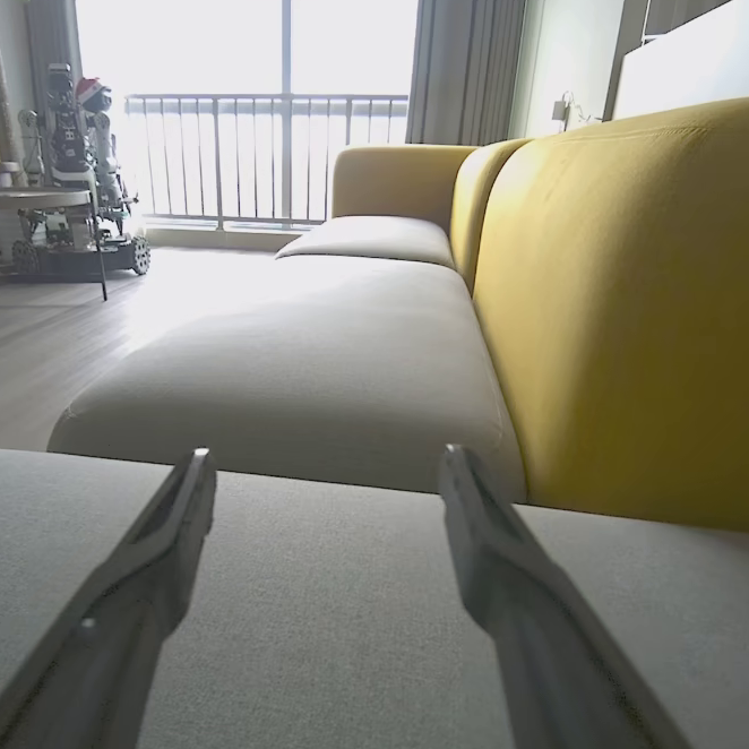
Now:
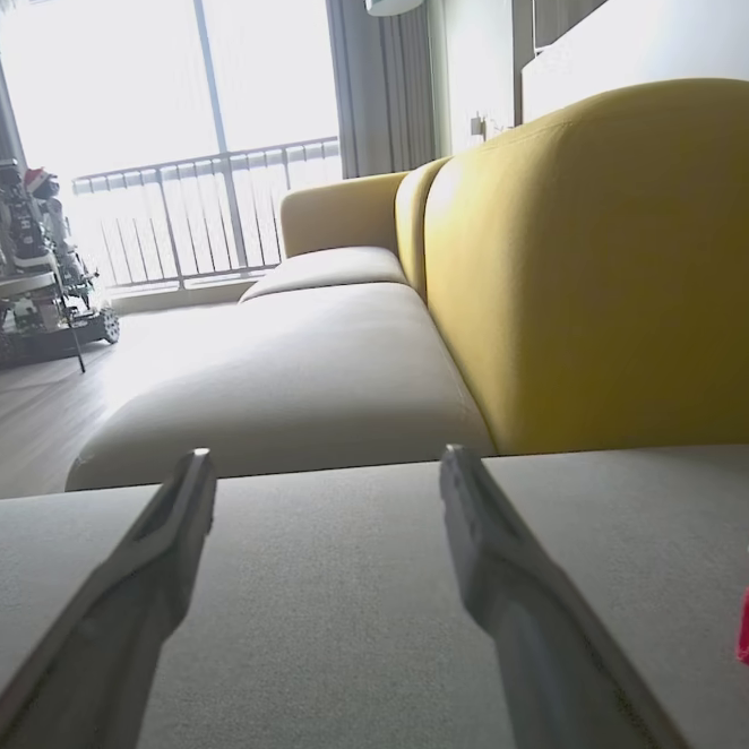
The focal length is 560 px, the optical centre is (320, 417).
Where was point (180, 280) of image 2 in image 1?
[220, 220]
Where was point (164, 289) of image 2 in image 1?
[202, 226]
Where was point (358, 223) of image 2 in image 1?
[413, 193]
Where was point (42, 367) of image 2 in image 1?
[64, 287]
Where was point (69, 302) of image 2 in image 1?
[102, 225]
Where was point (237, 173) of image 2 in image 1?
[296, 118]
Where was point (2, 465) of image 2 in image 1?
[5, 385]
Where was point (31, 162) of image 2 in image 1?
[85, 72]
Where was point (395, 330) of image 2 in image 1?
[434, 323]
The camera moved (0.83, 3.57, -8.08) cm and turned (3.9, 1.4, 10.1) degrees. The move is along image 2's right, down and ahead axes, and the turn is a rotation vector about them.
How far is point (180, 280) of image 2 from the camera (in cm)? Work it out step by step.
In image 1: (220, 220)
Lens distortion: small
Corrected for the turn = (220, 220) rotated by (-3.9, -1.4, -10.1) degrees = (179, 282)
Disparity in y = 282 - 280 = 2 px, too small to triangulate
Depth: about 417.4 cm
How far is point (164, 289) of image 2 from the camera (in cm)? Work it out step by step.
In image 1: (202, 226)
Lens distortion: small
Corrected for the turn = (202, 226) rotated by (-3.9, -1.4, -10.1) degrees = (162, 291)
Disparity in x = 162 - 164 = -2 px, too small to triangulate
Depth: about 411.4 cm
